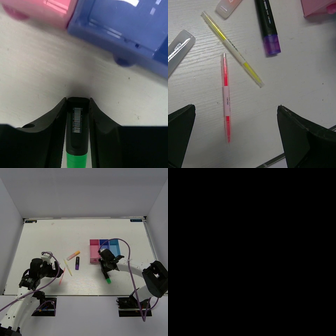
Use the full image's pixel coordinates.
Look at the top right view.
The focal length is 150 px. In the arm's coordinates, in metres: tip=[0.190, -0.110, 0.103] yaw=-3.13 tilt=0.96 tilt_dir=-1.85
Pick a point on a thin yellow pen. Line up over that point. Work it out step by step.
Thin yellow pen: pixel (232, 49)
Going straight down, the gripper lands at: (215, 103)
Offset right in the image ~ 0.026 m
Offset up in the image ~ 0.089 m
Image right, in the arm's axes = (cos(yaw), sin(yaw)) = (cos(-3.13), sin(-3.13)) = (-1.000, -0.012)
Image up, in the arm's axes = (-sin(yaw), cos(yaw)) = (0.012, -1.000)
Move = offset right * image right + offset up * image up = 0.026 * (-1.000, -0.012) + 0.089 * (0.012, -1.000) = (-0.025, -0.089) m
New position = tip + move = (0.190, -0.110) + (-0.025, -0.089) = (0.165, -0.199) m
Length of the move = sqrt((-0.025)**2 + (-0.089)**2) = 0.092 m
Lined up already (within 0.02 m)? 0.092 >= 0.02, so no
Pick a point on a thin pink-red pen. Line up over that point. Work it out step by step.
Thin pink-red pen: pixel (225, 102)
Going straight down, the gripper lands at: (215, 103)
Offset right in the image ~ 0.016 m
Offset up in the image ~ 0.003 m
Image right, in the arm's axes = (cos(yaw), sin(yaw)) = (cos(-3.13), sin(-3.13)) = (-1.000, -0.012)
Image up, in the arm's axes = (-sin(yaw), cos(yaw)) = (0.012, -1.000)
Move = offset right * image right + offset up * image up = 0.016 * (-1.000, -0.012) + 0.003 * (0.012, -1.000) = (-0.016, -0.003) m
New position = tip + move = (0.190, -0.110) + (-0.016, -0.003) = (0.174, -0.113) m
Length of the move = sqrt((-0.016)**2 + (-0.003)**2) = 0.016 m
Lined up already (within 0.02 m)? 0.016 < 0.02, so yes
